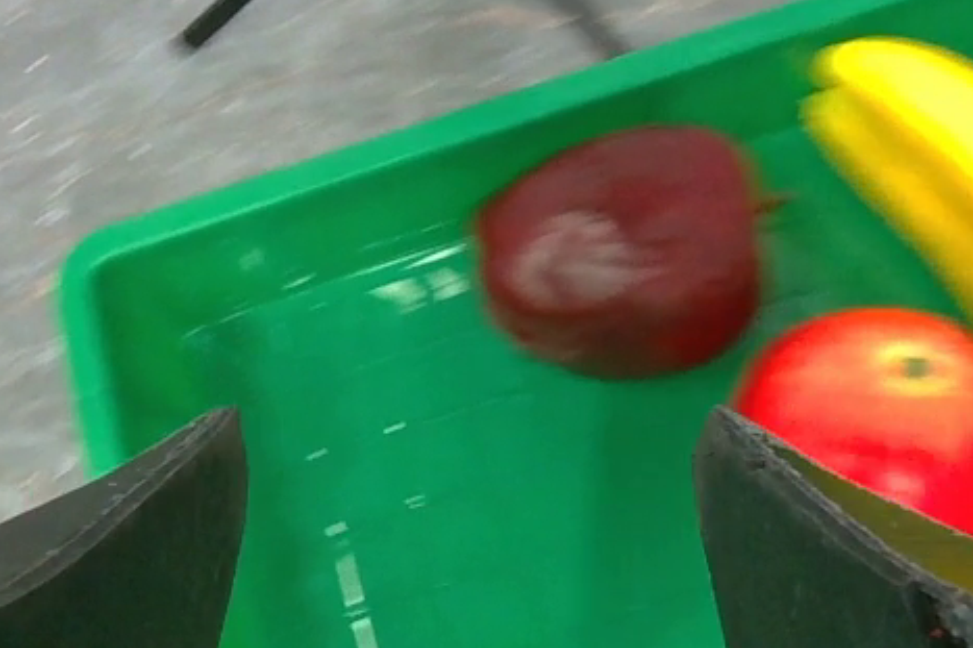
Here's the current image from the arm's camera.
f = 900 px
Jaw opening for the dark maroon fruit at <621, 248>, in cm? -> 7.8 centimetres
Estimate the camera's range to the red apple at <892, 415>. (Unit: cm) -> 21.1 centimetres
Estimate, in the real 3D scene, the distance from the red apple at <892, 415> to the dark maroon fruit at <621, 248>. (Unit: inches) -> 3.1 inches
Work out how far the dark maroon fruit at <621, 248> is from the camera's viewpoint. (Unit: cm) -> 24.1 centimetres
